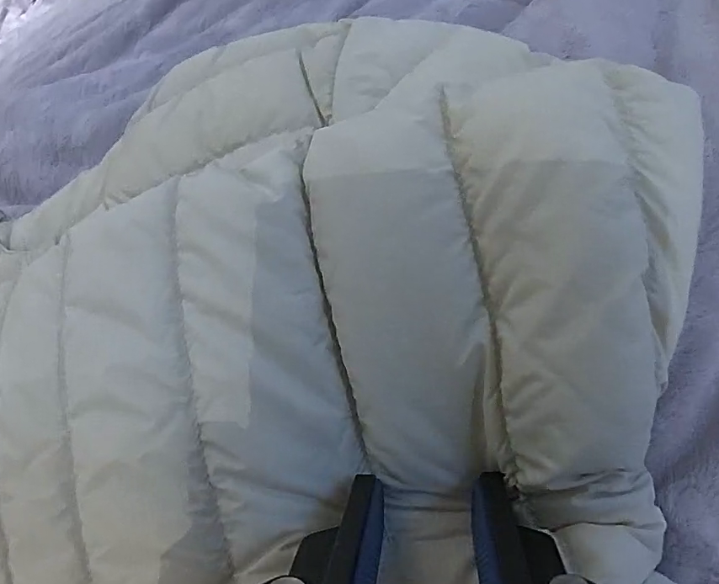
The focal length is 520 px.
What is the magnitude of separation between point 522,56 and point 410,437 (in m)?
0.12

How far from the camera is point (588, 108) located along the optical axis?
11.0 cm

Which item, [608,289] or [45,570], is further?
[45,570]

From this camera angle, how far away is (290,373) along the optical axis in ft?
0.35

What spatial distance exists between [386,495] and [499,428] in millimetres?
27

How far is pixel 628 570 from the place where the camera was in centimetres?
7.7

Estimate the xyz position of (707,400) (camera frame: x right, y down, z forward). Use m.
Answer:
(0.086, 0.025, 0.105)

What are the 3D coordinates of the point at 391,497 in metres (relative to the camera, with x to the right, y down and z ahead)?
(0.006, 0.042, 0.101)

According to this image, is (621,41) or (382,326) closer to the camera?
(382,326)

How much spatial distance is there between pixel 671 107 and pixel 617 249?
0.149ft

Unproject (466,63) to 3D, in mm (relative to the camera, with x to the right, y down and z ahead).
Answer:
(31, -72, 147)

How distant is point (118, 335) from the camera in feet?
0.40

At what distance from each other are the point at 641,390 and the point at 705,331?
0.05 metres

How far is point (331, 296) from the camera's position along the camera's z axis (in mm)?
111

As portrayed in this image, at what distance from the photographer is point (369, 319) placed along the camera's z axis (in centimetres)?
10.8

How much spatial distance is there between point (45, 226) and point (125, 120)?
91 mm

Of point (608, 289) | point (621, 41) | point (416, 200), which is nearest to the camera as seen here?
point (608, 289)

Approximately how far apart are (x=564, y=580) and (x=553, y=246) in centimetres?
6.2

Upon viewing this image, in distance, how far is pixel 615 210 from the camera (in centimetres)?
9.5

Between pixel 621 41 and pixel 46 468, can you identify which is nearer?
pixel 46 468

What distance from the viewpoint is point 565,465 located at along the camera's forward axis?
85 mm

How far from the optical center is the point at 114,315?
125 mm

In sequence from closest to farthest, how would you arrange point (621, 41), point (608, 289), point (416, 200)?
1. point (608, 289)
2. point (416, 200)
3. point (621, 41)
